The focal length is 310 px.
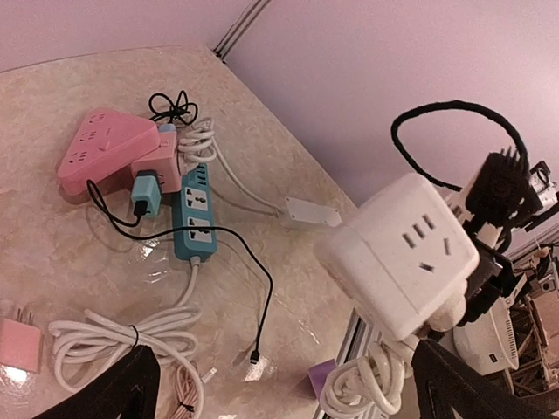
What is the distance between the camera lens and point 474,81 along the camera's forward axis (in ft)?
1.99

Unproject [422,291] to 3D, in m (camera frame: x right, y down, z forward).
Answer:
(0.059, 0.034, 0.116)

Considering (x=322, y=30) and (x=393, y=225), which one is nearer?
(x=393, y=225)

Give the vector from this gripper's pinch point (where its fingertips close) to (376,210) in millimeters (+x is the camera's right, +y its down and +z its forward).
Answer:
(39, -50, 31)

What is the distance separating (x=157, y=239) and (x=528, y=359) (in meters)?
4.40

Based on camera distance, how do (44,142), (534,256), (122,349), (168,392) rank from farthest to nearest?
(534,256), (44,142), (168,392), (122,349)

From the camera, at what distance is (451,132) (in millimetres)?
688

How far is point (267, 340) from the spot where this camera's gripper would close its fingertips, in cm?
33.6

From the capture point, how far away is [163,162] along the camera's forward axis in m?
0.35

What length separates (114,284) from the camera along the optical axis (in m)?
0.31

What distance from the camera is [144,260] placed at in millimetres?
350

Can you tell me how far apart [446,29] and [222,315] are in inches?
30.33

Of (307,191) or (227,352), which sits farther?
(307,191)

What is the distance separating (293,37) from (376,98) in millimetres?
281

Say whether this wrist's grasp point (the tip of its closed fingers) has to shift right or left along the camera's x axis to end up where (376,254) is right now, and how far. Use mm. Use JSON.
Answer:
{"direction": "right", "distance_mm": 37}

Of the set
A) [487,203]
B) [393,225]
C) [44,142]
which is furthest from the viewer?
[44,142]

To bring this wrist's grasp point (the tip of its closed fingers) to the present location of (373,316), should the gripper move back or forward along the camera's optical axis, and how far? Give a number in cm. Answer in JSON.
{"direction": "forward", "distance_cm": 2.7}

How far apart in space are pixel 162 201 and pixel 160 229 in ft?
0.15

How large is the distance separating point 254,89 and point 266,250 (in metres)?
0.56

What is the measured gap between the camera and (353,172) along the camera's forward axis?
85.1 centimetres

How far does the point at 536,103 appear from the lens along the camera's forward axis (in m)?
0.55

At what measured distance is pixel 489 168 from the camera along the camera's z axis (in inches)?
6.85

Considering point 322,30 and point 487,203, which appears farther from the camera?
point 322,30

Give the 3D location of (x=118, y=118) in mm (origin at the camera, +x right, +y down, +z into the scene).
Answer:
(-212, -120, 354)

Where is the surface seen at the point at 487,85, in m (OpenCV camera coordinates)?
(0.508, -0.304, 0.595)

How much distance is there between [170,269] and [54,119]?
10.98 inches

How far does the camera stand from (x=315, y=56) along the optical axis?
75.0cm
